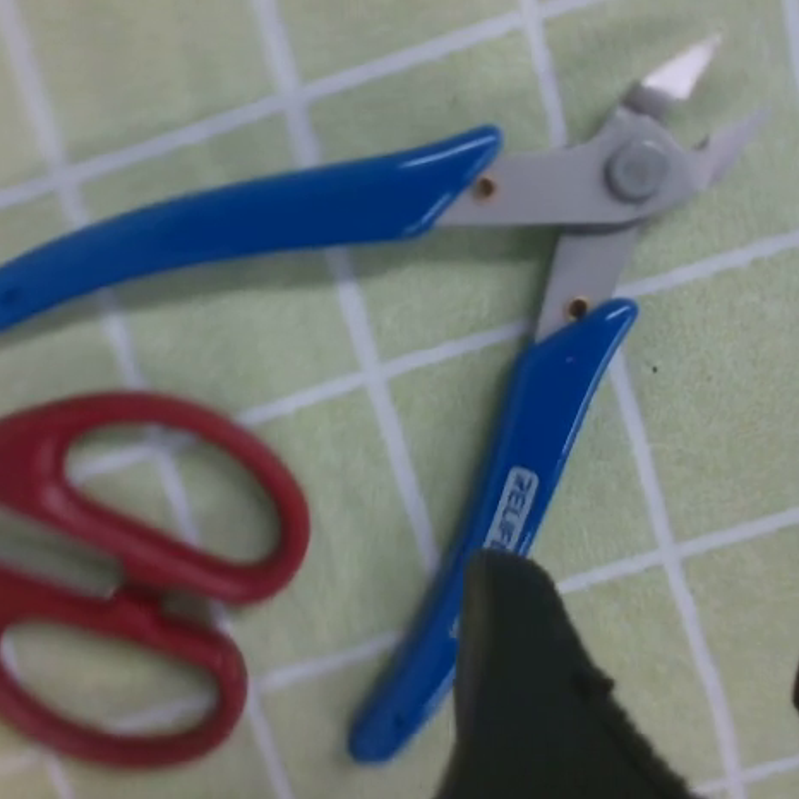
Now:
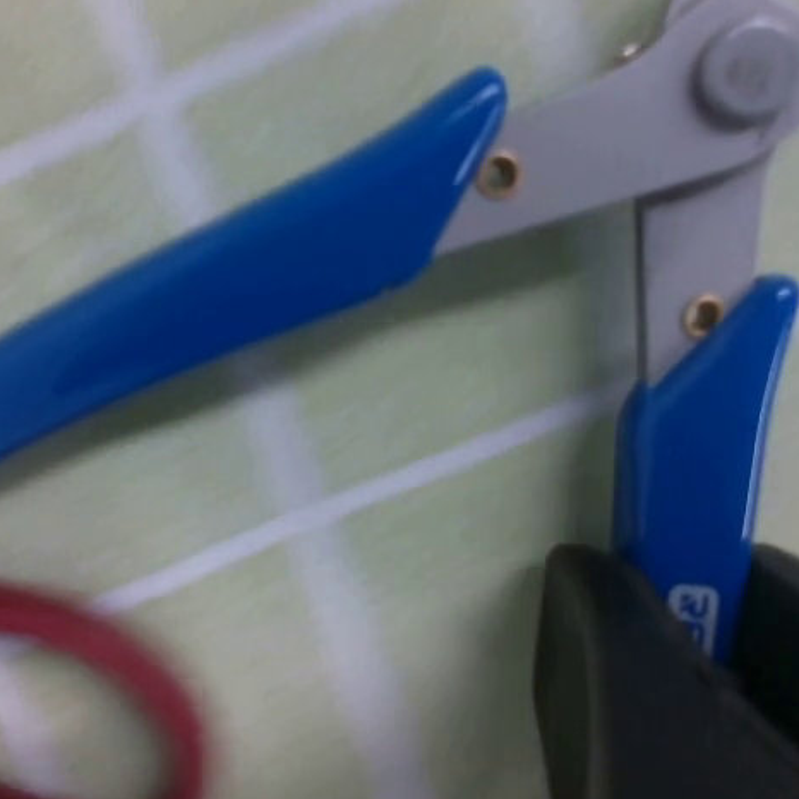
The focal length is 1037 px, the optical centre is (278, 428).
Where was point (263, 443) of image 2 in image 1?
[347, 322]
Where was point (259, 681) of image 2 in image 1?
[335, 482]
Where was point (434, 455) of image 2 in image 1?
[458, 336]
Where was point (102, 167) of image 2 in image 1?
[257, 139]
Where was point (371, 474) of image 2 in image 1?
[416, 346]
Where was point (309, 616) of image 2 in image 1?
[370, 440]
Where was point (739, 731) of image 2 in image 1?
on the gripper
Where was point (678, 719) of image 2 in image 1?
on the gripper
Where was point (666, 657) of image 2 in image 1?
on the gripper
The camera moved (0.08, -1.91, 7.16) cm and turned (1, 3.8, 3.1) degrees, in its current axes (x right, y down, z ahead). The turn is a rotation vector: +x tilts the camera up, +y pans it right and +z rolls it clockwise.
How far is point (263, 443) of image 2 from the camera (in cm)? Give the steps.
Same point in image 1: (347, 322)
Lens distortion: small
With the camera's turn undone = (347, 322) rotated by (-1, -3.8, -3.1) degrees = (273, 339)
Disparity in y = 339 − 443 = -104 px
Pixels from centre = 339 − 428 = -89 px
Depth = (focal length × move down − pixels from centre × move ahead) / disparity = (1037 × (-1.91) − (-89) × 7.16) / (-104) = (-1980.67 − (-637.24)) / (-104) = -1343.43 / (-104) = 12.9 cm
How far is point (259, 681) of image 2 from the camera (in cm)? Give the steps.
Same point in image 1: (335, 482)
Lens distortion: small
With the camera's turn undone = (335, 482) rotated by (-1, -3.8, -3.1) degrees = (270, 499)
Disparity in y = 499 − 681 = -182 px
Pixels from centre = 499 − 428 = 71 px
Depth = (focal length × move down − pixels from centre × move ahead) / disparity = (1037 × (-1.91) − 71 × 7.16) / (-182) = (-1980.67 − 508.36) / (-182) = -2489.03 / (-182) = 13.7 cm
